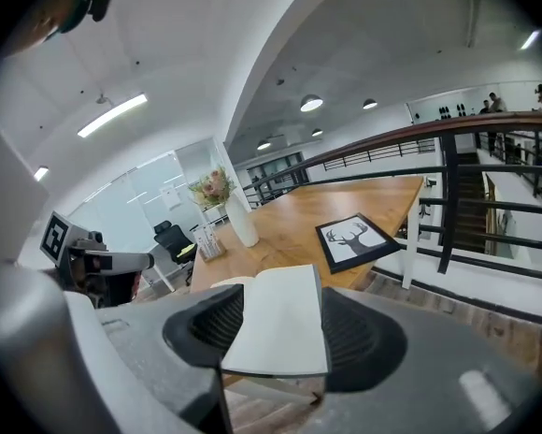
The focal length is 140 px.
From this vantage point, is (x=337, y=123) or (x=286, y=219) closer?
(x=286, y=219)

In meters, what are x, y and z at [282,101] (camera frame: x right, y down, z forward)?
(0.305, -3.441, 3.526)

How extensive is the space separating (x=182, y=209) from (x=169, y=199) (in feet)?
1.151

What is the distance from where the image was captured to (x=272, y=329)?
191mm

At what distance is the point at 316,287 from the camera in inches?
9.30

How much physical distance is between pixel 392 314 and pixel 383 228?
13.29 inches

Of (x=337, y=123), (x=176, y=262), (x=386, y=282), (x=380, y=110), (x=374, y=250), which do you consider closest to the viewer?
(x=374, y=250)

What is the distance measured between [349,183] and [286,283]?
75.9cm

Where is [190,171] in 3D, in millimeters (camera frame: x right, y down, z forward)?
(-2075, -1155, 3294)

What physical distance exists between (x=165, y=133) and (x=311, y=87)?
389.4 cm

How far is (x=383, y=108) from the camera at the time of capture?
3.206m

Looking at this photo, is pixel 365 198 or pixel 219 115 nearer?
pixel 365 198

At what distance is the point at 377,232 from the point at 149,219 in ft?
11.847

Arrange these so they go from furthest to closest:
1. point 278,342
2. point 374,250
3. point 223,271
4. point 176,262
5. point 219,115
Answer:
point 219,115, point 176,262, point 223,271, point 374,250, point 278,342

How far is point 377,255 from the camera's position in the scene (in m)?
0.228

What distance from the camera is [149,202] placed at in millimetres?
2507

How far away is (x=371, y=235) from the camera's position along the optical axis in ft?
0.936

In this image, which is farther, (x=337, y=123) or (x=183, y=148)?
(x=337, y=123)

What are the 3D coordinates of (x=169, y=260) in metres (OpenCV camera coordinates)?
(-2.154, 0.910, 2.598)

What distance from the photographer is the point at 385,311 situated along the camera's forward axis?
4.8cm

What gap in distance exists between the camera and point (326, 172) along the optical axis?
22.746ft

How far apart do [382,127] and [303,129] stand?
3.197 m

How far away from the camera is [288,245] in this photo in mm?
429
